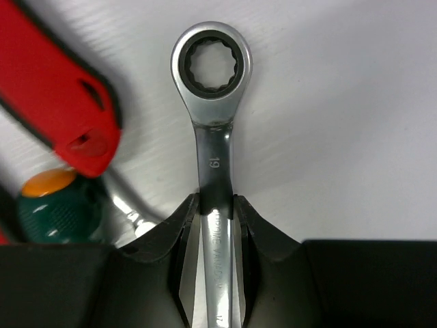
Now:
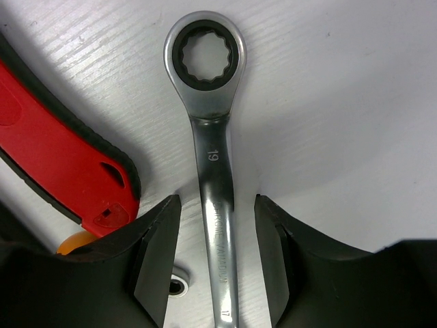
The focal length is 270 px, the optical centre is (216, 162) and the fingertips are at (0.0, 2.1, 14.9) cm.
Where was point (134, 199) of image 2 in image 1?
[114, 126]
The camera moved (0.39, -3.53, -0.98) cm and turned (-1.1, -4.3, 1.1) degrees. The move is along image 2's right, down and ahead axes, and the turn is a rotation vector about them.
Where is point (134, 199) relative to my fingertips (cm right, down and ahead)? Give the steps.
Same point in image 1: (114, 126)
Lens distortion: small
Without the rotation = (114, 126) rotated by (1.1, 4.3, -1.1) degrees = (136, 123)
Parallax in y = 123 − 199 = -76 px
Pixels from centre = 123 − 162 = -39 px
Depth = (focal length × move down − pixels from centre × move ahead) ÷ parallax = (270 × (-3.53) − (-39) × (-0.98)) ÷ (-76) = (-953.1 − 38.22) ÷ (-76) = -991.32 ÷ (-76) = 13.0 cm
Right of the camera = (x − centre x) × depth ÷ focal length = (134 − 216) × 13.0 ÷ 270 = -3.9 cm
Down from the camera = (y − centre y) × depth ÷ focal length = (199 − 162) × 13.0 ÷ 270 = 1.8 cm
From the fingertips = (right, down, depth) − fingertips = (-3.9, 1.8, 13.0) − (0.0, 2.1, 14.9) = (-3.9, -0.3, -1.9) cm
Between the fingers? maybe
